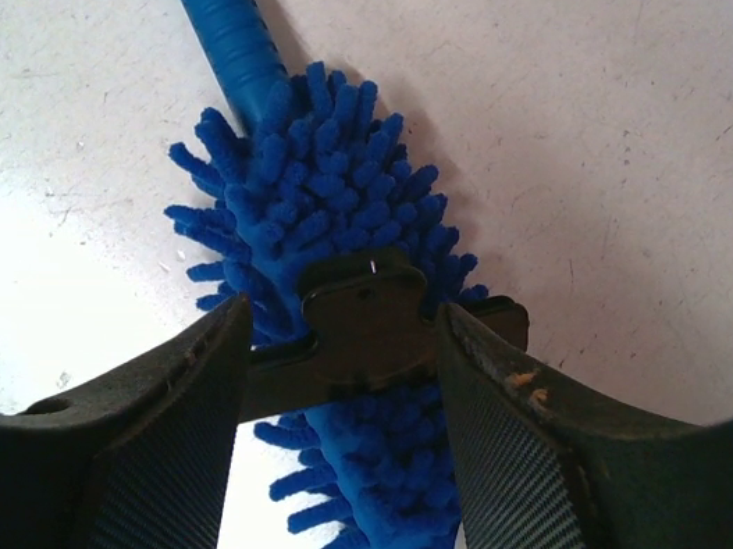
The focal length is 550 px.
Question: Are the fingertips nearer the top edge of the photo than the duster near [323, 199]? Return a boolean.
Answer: False.

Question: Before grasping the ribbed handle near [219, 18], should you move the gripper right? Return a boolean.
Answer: False

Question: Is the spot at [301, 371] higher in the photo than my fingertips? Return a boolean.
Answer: False.

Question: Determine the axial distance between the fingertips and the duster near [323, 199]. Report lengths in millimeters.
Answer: Roughly 41 mm.

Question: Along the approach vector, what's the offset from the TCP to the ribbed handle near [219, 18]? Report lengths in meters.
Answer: Roughly 0.095 m.

